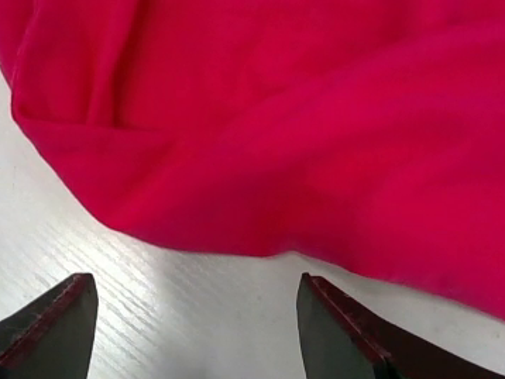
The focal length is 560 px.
To reach the crimson cloth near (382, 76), the hand has to go right.
The picture puts the crimson cloth at a depth of 6.2 inches.
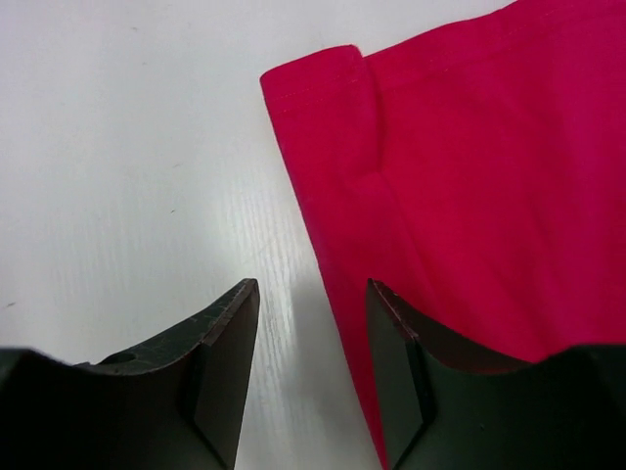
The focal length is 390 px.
To reach the crimson cloth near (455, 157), the hand has to go right.
The picture puts the crimson cloth at a depth of 6.7 inches.
